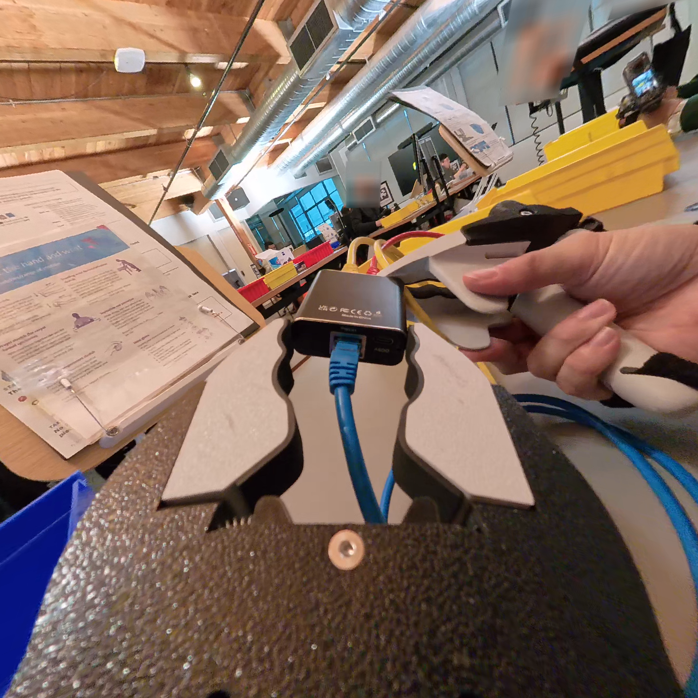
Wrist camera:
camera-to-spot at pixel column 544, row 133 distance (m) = 4.71
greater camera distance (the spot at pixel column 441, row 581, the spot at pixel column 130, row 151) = spot at pixel column 130, row 151
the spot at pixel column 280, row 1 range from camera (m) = 3.43
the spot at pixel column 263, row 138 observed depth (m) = 4.55
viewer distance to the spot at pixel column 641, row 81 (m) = 0.66
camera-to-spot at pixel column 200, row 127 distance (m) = 3.83
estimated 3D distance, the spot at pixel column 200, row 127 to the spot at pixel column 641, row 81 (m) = 4.70
